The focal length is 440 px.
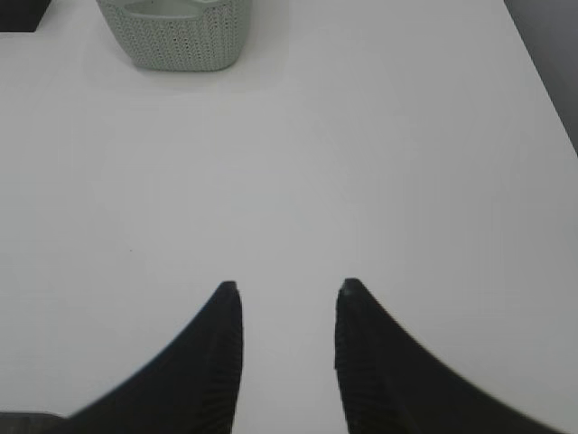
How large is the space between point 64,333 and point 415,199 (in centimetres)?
30.8

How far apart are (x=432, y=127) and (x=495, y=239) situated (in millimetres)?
134

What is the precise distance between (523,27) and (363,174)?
1.203 feet

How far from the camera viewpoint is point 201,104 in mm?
470

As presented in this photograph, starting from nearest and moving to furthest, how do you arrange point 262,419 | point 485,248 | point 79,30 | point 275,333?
point 262,419
point 275,333
point 485,248
point 79,30

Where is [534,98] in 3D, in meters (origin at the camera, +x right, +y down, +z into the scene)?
(0.261, -0.109, 0.479)

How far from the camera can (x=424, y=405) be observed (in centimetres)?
6.5

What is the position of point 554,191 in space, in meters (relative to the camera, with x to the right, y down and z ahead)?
(0.243, -0.008, 0.410)

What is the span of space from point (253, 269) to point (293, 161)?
0.391ft

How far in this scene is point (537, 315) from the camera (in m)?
0.345

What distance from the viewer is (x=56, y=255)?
1.208 ft

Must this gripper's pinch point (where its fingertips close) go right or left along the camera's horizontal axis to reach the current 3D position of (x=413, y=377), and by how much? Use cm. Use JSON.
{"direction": "right", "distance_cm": 2.1}

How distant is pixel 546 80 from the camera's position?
56.3 centimetres

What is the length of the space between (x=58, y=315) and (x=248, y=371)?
0.501 feet

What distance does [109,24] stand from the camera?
44.9 cm

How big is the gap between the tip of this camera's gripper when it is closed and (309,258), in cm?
25.1

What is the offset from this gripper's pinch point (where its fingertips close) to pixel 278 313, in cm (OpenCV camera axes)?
(-0.8, 6.2, 22.2)

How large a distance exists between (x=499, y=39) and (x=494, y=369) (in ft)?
1.285

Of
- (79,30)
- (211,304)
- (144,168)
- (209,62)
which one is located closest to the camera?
(211,304)

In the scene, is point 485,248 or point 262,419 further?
point 485,248

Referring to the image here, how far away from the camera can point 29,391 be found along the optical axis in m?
0.310

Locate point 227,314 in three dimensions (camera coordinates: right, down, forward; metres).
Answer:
(-0.014, 0.024, 0.094)

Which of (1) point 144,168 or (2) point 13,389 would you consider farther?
(1) point 144,168

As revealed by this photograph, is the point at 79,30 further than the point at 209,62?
Yes

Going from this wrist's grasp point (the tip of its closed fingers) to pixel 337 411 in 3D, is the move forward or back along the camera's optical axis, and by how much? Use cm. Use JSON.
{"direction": "forward", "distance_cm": 18.4}

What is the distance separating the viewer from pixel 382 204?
401 millimetres

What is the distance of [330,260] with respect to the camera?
1.210 ft
